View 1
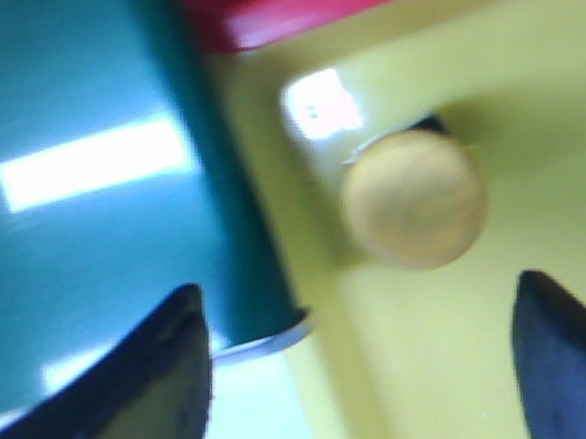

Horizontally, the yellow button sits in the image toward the right.
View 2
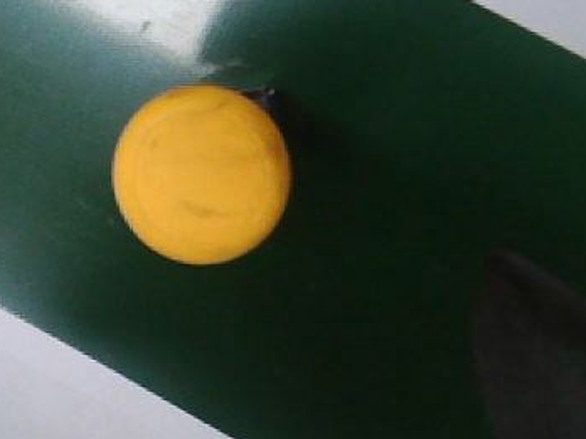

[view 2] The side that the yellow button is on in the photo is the left.
